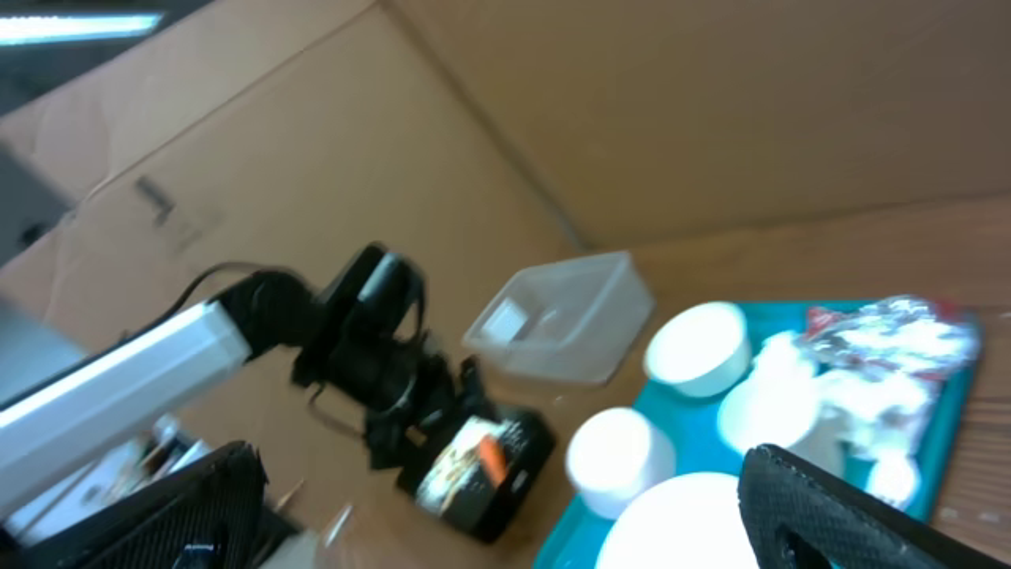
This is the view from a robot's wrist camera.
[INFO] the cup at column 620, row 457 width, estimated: 0.10 m.
